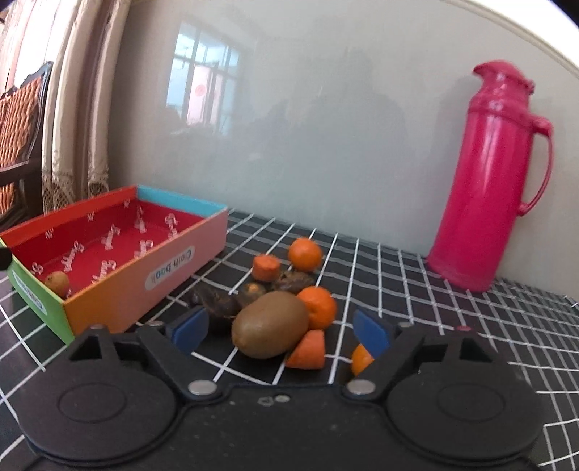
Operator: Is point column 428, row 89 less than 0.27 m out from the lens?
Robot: no
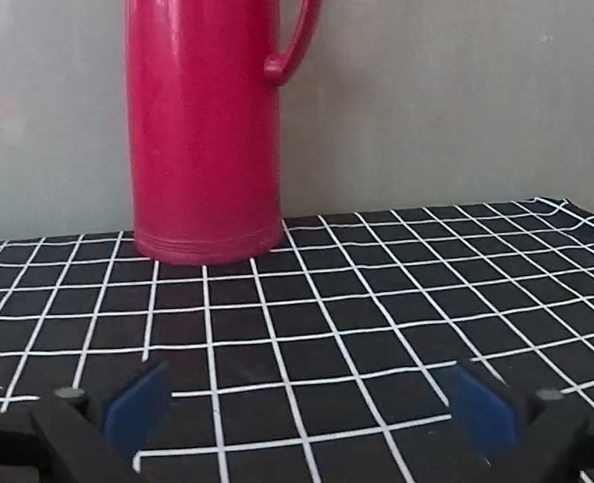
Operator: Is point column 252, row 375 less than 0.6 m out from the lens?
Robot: yes
